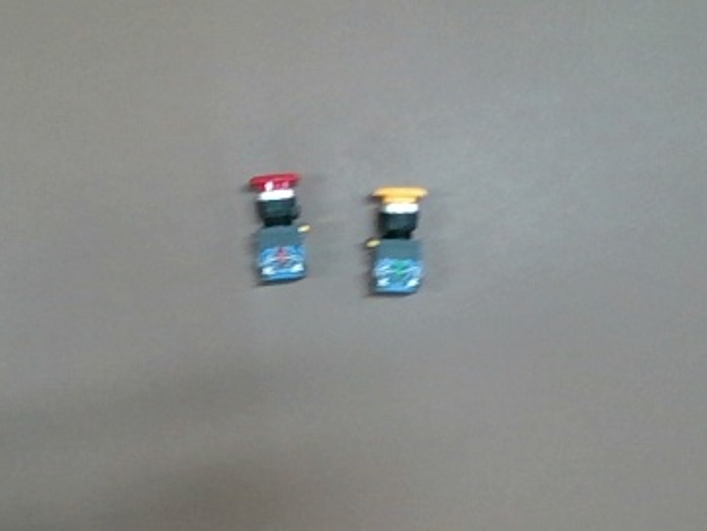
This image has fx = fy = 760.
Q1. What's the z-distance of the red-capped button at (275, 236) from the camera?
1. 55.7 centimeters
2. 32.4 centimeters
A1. 1. 55.7 centimeters

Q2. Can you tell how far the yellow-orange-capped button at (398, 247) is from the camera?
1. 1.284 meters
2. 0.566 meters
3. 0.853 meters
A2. 2. 0.566 meters

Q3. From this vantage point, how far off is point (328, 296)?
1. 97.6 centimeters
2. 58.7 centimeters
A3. 2. 58.7 centimeters

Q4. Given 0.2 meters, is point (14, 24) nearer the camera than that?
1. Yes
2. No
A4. 2. No

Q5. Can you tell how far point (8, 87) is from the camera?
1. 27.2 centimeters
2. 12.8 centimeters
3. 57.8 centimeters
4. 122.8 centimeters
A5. 3. 57.8 centimeters

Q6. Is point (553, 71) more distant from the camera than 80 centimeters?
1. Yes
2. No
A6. 2. No

